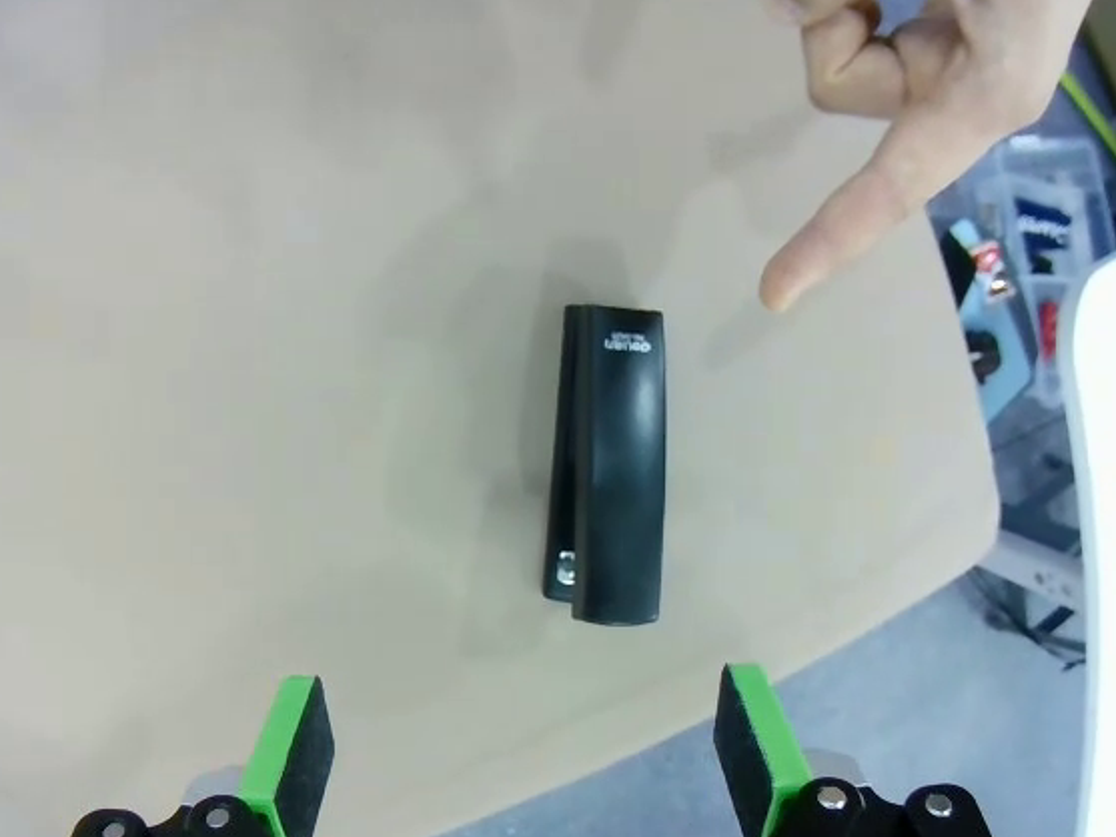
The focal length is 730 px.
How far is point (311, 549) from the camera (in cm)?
28.5
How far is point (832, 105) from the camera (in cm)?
18.1
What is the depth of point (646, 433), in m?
0.243
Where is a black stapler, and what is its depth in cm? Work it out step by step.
Pixel: (602, 567)
Edge pixels: (599, 623), (615, 309)
Size in pixels = √((615 − 599)² + (623 − 309)²) = 314 px
Real size ≈ 10.9 cm
Depth = focal length × real size ÷ size in pixels = 730 × 10.9 ÷ 314 = 25.3 cm
